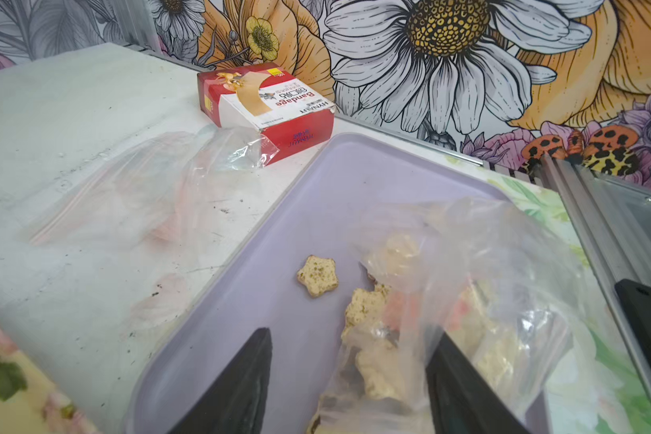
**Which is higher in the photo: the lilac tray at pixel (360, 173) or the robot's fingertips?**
the lilac tray at pixel (360, 173)

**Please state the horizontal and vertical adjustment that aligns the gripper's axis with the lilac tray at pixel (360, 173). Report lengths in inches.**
right 0.4 and down 1.3

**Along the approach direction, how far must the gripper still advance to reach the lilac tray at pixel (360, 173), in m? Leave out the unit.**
0.217

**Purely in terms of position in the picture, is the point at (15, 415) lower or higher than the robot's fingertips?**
lower

